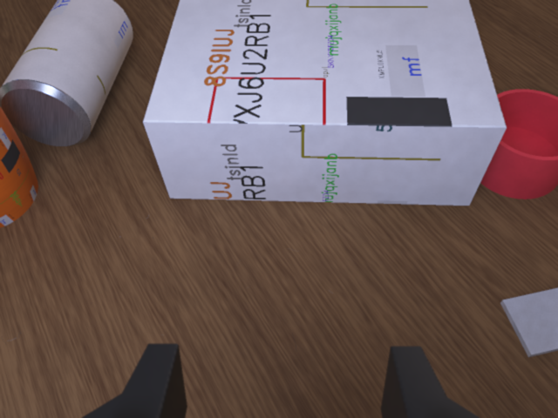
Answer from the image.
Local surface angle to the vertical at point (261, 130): 0°
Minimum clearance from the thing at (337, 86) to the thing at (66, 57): 58 mm
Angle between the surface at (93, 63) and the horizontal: 61°
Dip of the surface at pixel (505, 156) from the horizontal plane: 90°
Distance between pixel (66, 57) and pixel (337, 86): 200 mm
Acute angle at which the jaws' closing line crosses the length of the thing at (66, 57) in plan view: 85°
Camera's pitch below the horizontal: 54°
